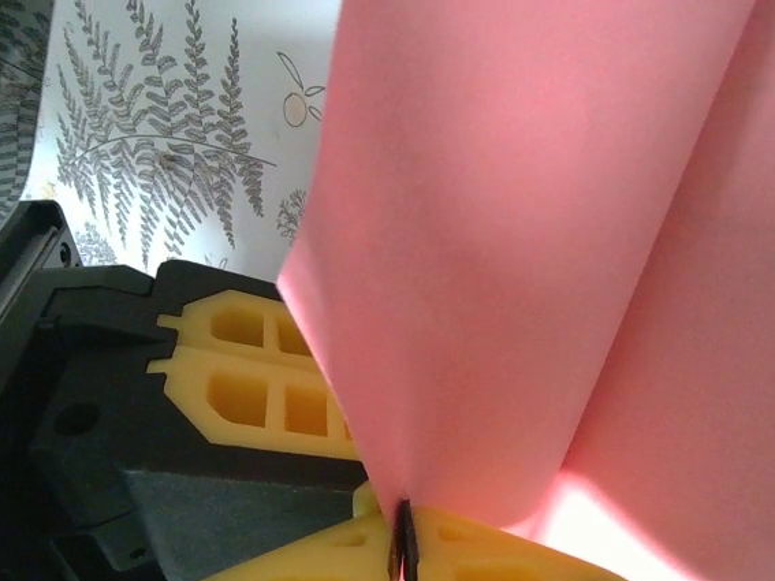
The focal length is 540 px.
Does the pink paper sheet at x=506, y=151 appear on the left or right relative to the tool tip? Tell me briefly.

Measured against the claw, the pink paper sheet at x=506, y=151 lies right.

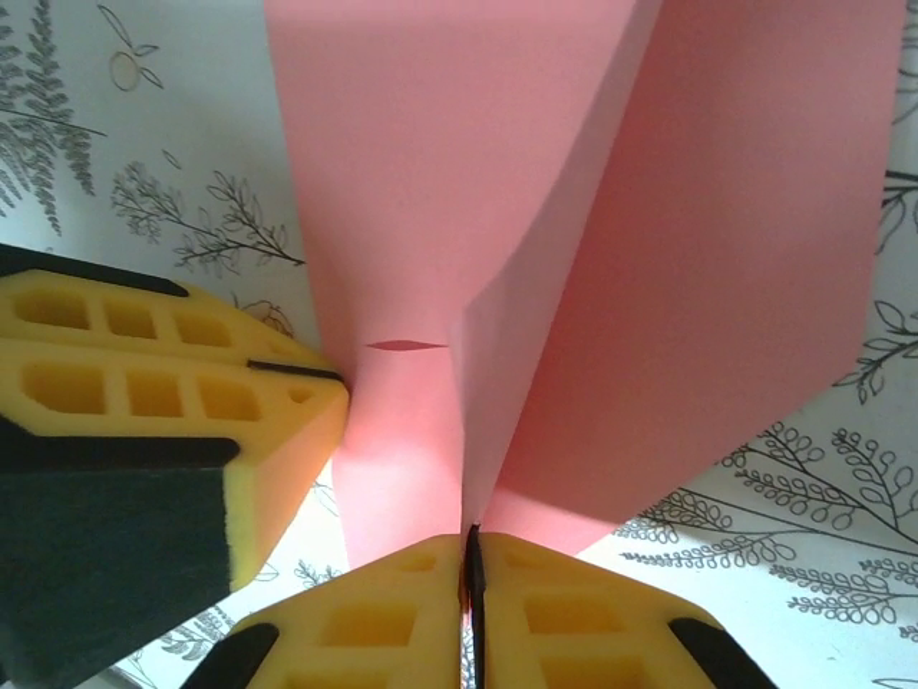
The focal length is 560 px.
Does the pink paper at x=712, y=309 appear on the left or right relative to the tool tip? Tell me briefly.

Measured against the claw, the pink paper at x=712, y=309 lies right.

